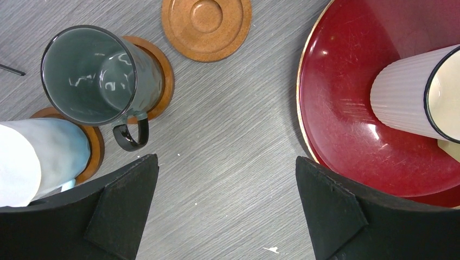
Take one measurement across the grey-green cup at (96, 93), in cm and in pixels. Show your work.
Actual span ≈ 8.7 cm
Opposite edges: (80, 123), (126, 40)
Apparent span = sqrt((126 - 80)^2 + (123 - 40)^2) = 95 px
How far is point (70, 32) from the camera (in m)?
0.207
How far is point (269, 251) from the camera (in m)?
0.331
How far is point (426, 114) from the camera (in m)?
0.200
